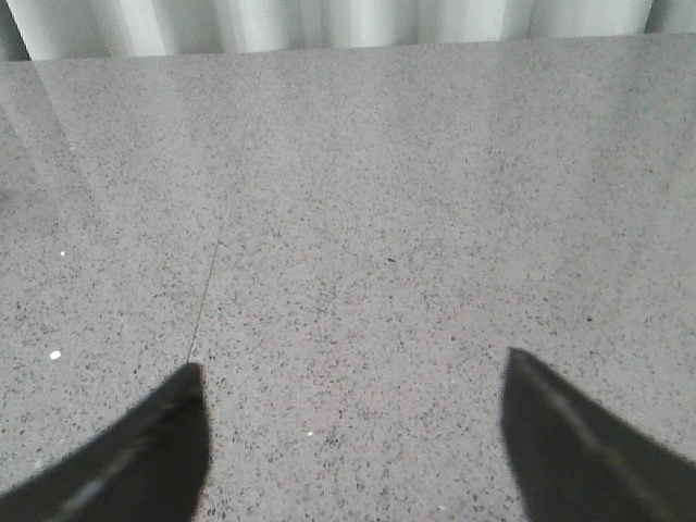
the depth at point 555,388 in inches? Digits only. Answer: 3.7
So how far away from us is point 493,504 in this picture in inches? Digits only. Answer: 9.7
Please report the distance between the lens and point 54,33. Use inches. Digits only. Answer: 24.3
At what distance from the camera does point 378,191 appear in inches? Digits only. Answer: 16.7
Depth of point 216,472 from the viewer in inches? Digits only. Answer: 10.3
Estimate how far point 363,110 lies from point 54,33 in the physical scene. Use inches. Digits only. Answer: 15.0
Point 363,110 — depth in inches? Digits only. Answer: 20.5
Camera-to-point 400,146 range in inches? Digits only. Answer: 18.6
